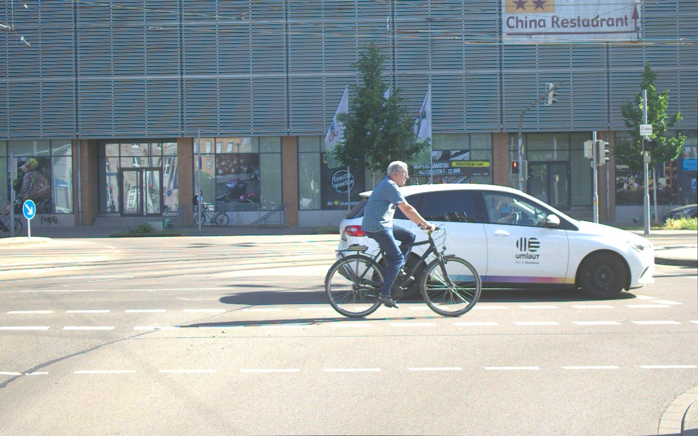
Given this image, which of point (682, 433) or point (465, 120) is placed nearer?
point (682, 433)

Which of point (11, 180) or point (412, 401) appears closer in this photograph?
point (412, 401)

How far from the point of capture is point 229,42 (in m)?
63.0

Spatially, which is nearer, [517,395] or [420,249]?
[517,395]

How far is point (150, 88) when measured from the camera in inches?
2483

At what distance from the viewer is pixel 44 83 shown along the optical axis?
6330cm

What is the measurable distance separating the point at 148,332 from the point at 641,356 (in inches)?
200

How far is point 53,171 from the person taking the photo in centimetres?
6401

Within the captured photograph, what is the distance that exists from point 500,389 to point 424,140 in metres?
51.8

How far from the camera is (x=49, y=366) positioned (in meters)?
10.9

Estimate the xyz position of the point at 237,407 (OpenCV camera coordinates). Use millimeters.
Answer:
(-782, 1380, 8928)

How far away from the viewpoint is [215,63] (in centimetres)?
6299

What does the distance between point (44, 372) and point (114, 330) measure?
114 inches

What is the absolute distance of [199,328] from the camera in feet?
44.0

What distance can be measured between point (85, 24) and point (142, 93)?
453 cm

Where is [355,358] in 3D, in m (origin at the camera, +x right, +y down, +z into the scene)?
(0.08, 1.30, 11.31)

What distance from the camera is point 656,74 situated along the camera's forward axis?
54519 millimetres

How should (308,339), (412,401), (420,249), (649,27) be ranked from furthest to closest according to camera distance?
1. (649,27)
2. (420,249)
3. (308,339)
4. (412,401)

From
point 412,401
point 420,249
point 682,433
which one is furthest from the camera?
point 420,249

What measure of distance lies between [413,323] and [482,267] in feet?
9.18

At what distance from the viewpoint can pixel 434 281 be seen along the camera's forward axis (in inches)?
568

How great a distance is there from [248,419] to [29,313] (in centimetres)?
729

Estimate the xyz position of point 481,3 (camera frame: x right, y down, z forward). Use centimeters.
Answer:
(674, -1050, 6252)
